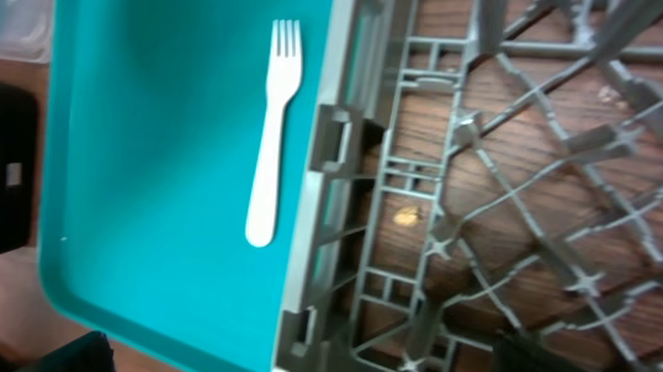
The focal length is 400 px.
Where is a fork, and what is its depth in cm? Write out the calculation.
Pixel: (285, 69)
Edge pixels: (261, 247), (291, 21)
Span in the image = √((291 - 261)² + (247 - 21)²) = 228 px
Physical span ≈ 16.2 cm
Distance = focal length × physical span / span in the image = 400 × 16.2 / 228 = 28.4 cm
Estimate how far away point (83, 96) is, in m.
0.376
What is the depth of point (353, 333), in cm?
25.8
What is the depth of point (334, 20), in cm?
16.7
